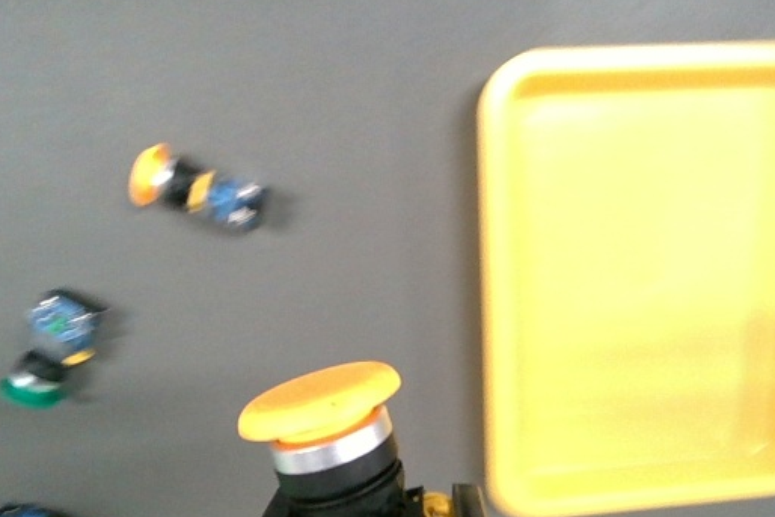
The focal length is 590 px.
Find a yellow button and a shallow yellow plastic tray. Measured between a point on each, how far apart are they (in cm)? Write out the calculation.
Yellow button: pixel (306, 409), depth ≈ 13.0 cm
Shallow yellow plastic tray: pixel (668, 186), depth ≈ 42.5 cm
Gap across the image ≈ 24.6 cm
Depth gap = 42.5 − 13.0 = 29.5 cm
Distance = √(gap across the image² + depth gap²) = √(24.6² + 29.5²) = 38.4 cm
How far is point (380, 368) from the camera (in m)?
0.147
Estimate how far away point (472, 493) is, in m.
0.152
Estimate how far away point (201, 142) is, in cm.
39.8
